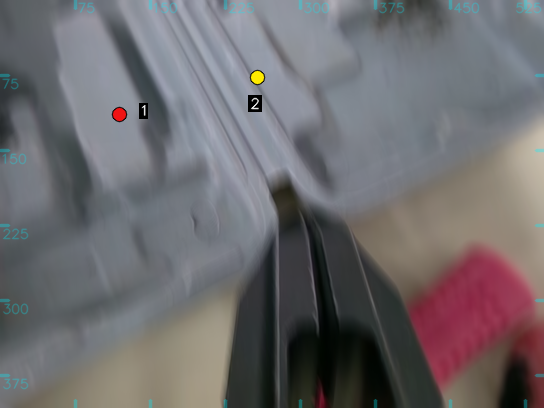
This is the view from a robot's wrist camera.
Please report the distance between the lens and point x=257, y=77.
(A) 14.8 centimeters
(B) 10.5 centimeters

(B)

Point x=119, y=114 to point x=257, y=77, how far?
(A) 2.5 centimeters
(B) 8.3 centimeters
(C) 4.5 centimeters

(C)

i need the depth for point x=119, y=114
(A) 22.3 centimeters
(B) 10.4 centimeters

(B)

